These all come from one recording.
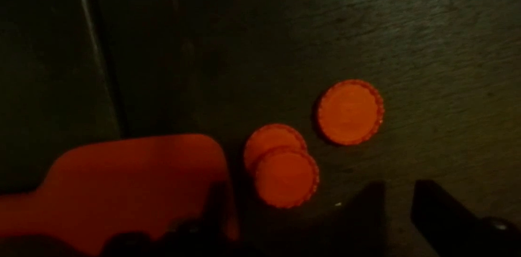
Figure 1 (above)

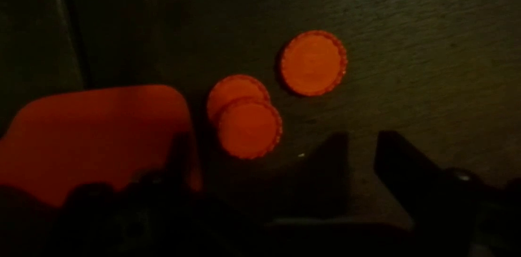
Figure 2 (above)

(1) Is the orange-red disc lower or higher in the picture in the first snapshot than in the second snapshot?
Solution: lower
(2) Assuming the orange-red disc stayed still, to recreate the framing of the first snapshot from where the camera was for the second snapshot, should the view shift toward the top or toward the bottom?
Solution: toward the top
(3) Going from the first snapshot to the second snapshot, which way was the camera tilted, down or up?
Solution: down
